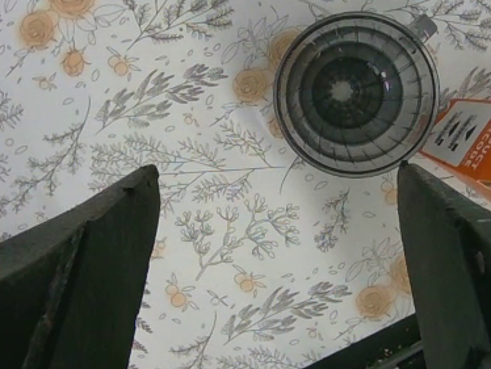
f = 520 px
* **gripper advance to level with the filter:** 19 cm
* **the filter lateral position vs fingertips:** 6 cm to the right
